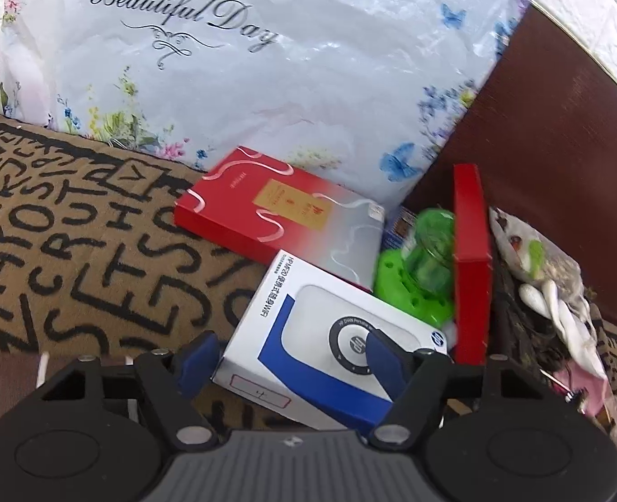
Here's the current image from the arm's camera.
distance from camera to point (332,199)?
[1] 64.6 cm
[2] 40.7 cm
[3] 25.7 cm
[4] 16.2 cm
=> [3]
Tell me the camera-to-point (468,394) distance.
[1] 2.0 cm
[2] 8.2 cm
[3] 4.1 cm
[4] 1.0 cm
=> [2]
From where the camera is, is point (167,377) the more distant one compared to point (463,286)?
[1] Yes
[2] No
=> [2]
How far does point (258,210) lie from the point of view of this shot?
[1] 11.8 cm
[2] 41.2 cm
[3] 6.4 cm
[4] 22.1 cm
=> [4]
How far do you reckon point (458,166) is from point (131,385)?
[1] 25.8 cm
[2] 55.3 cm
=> [1]
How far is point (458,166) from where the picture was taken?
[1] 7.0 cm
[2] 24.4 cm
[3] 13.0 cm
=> [2]
